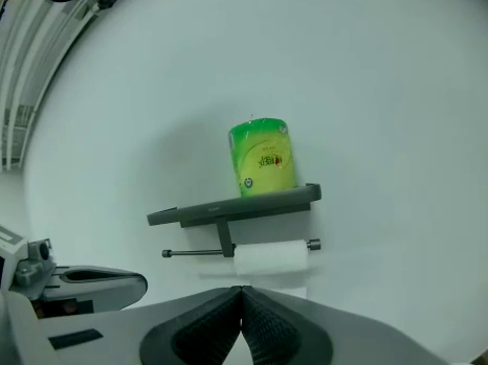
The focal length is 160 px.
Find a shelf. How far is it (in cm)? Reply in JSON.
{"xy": [238, 207], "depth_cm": 21.1}
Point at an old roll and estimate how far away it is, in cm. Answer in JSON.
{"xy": [271, 256], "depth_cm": 21.5}
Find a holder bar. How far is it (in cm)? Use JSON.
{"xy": [196, 252], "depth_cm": 26.7}
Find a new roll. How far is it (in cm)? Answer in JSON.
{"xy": [265, 158], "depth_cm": 20.1}
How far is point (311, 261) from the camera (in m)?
0.285
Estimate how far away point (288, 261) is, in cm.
20.7
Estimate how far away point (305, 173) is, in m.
0.269
